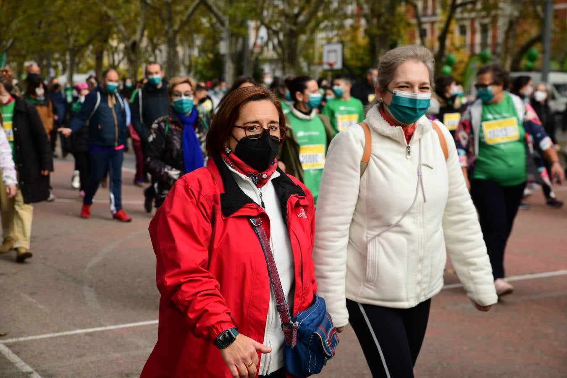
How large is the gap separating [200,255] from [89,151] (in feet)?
26.5

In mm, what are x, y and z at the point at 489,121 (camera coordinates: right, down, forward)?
(1692, -558, 6332)

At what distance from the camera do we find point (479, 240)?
3.53 meters

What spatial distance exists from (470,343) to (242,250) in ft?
10.8

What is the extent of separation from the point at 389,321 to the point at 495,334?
2665 millimetres

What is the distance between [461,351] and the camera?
17.2ft

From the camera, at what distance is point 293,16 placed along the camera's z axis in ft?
84.1

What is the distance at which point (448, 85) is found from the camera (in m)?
10.1

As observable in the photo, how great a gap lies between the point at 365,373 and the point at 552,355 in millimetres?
1328

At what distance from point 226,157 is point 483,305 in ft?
4.97

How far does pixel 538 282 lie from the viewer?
7242mm

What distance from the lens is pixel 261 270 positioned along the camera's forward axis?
103 inches

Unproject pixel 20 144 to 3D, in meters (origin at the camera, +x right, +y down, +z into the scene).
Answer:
(-2.58, -0.44, 7.56)

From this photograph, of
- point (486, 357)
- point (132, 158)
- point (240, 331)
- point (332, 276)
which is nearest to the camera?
point (240, 331)

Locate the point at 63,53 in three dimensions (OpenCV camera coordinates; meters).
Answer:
(-15.18, -9.33, 53.12)

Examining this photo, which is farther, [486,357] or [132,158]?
[132,158]

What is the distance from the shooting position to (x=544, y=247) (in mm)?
8898

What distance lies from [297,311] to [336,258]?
50 cm

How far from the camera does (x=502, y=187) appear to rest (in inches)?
251

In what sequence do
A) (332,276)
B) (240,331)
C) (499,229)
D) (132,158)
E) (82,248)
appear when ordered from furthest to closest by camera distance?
(132,158), (82,248), (499,229), (332,276), (240,331)

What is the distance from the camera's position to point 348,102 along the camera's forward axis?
1079 cm

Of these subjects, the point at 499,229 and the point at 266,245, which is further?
the point at 499,229

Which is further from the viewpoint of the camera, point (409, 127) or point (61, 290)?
point (61, 290)
